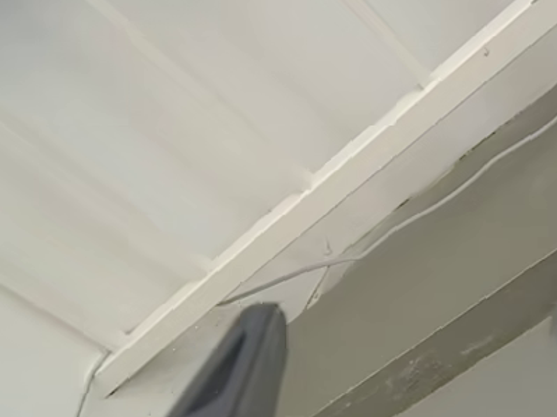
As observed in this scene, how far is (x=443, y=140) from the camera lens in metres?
1.024

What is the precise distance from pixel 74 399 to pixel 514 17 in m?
0.786

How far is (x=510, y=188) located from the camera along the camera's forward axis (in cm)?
84.4

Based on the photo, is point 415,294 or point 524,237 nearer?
point 524,237

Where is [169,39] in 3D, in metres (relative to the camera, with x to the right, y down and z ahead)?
(-0.147, -0.234, 1.018)

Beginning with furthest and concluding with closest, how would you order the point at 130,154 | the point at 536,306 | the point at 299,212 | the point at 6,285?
the point at 130,154
the point at 6,285
the point at 299,212
the point at 536,306

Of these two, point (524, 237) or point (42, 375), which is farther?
point (42, 375)

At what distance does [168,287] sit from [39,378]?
217 millimetres

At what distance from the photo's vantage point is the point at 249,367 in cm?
9.1

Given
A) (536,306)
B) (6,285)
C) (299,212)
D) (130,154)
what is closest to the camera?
(536,306)

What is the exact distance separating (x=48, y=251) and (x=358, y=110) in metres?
0.486

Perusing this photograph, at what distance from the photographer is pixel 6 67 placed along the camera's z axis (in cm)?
103.6

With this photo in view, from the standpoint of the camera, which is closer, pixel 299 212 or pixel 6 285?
pixel 299 212

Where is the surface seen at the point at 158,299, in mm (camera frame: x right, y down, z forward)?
(-179, 140, 1078)

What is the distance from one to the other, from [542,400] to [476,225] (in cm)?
26.0

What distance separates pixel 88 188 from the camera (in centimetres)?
90.9

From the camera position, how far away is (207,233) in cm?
114.3

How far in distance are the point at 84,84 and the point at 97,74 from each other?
2.4 cm

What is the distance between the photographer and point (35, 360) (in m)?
1.006

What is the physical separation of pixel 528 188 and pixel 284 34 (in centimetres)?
41.2

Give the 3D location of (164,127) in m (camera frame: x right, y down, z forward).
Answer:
(-0.165, -0.118, 1.071)

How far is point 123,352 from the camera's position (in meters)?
0.995

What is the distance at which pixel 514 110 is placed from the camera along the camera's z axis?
3.222 ft
